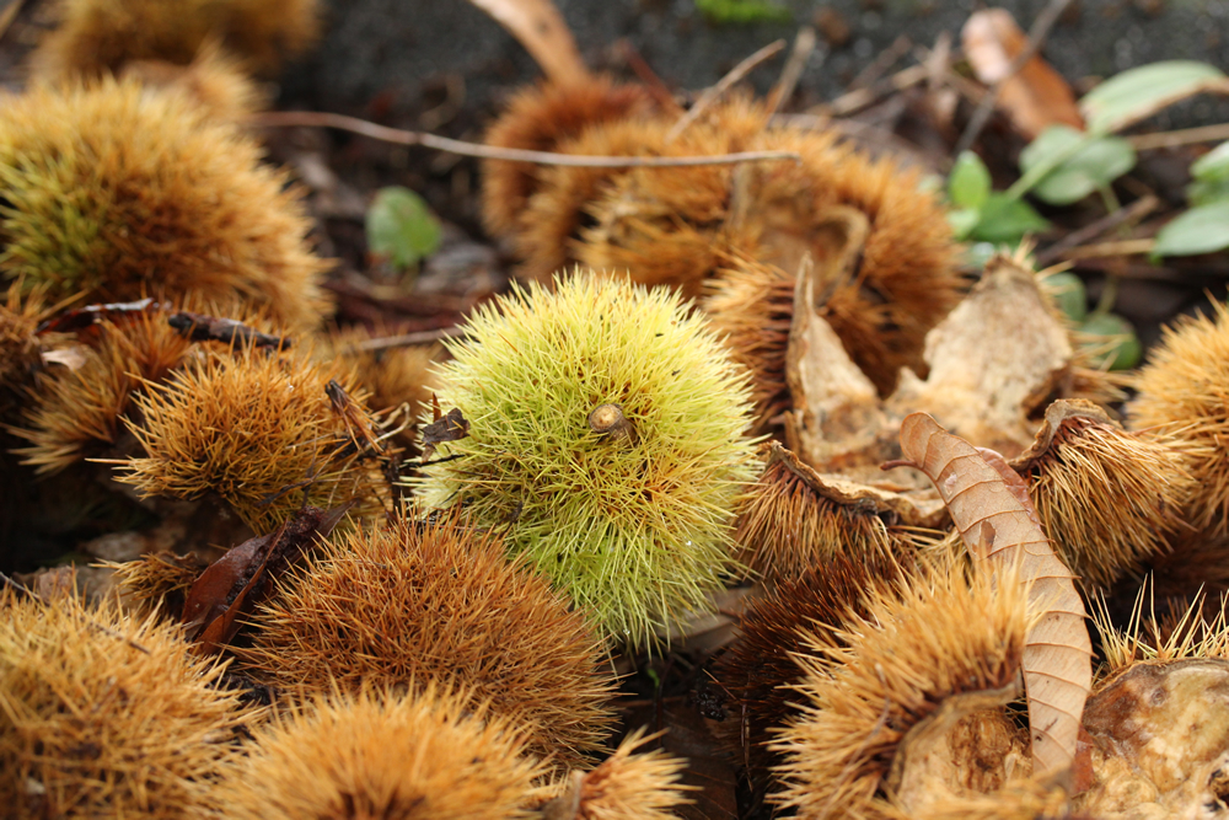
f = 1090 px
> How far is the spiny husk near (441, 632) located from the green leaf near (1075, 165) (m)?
0.236
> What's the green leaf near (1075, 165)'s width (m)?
0.020
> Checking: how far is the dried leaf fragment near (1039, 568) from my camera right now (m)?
0.179
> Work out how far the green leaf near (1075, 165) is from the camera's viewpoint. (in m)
0.310
